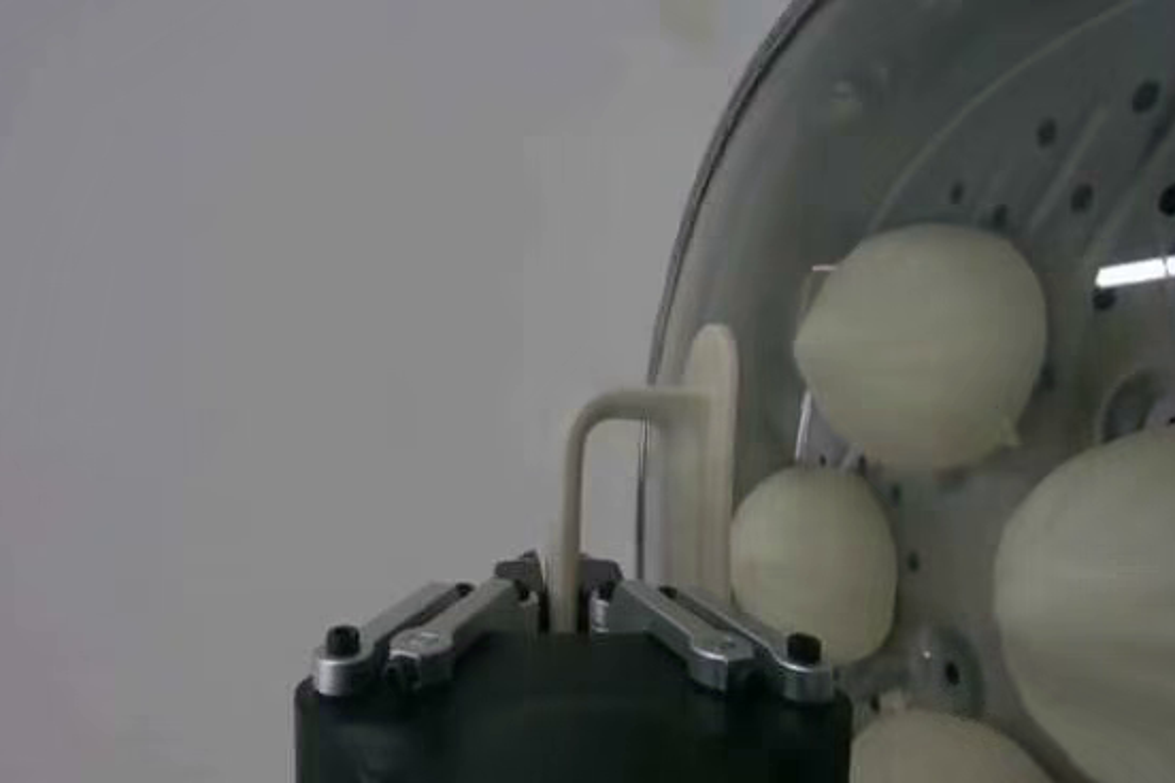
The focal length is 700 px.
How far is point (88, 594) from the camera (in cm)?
50.9
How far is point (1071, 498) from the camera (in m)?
0.139
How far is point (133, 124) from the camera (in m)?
0.514
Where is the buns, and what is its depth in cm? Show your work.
Location: (922, 343)
Endpoints: (885, 465), (956, 226)
Span in pixels = √((956 − 885)² + (465 − 226)²) = 249 px
Real span ≈ 7.6 cm
Distance = focal length × real span / span in pixels = 700 × 7.6 / 249 = 21.4 cm
